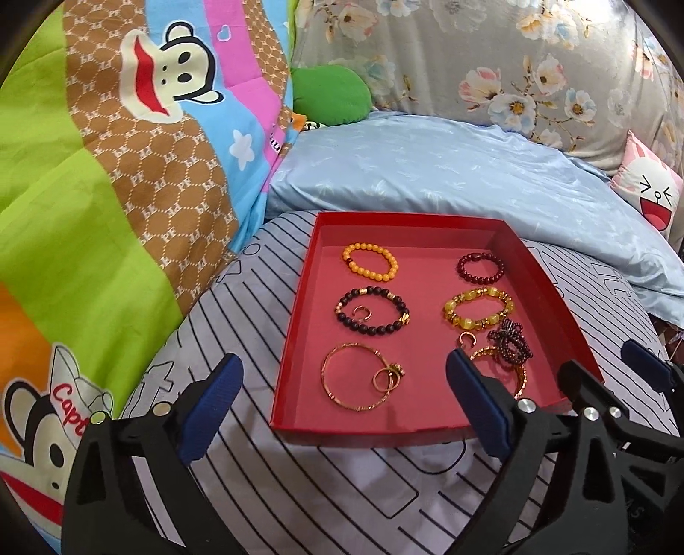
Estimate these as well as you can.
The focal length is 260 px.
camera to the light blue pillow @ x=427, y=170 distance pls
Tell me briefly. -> Close to 44.6 centimeters.
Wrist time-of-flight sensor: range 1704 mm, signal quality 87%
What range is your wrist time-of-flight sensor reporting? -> My wrist time-of-flight sensor is reporting a range of 1704 mm.
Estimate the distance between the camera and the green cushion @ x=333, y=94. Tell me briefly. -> 76.4 centimeters from the camera.
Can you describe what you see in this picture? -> A shallow open container holding several beaded bracelets and other jewellery sits on striped bedding, with colourful cartoon fabric and cushions around it and dark gripper parts in the foreground.
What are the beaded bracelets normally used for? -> Wearing on the wrist as jewellery
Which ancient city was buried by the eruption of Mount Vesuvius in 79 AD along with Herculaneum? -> Pompeii was buried by the eruption along with Herculaneum.
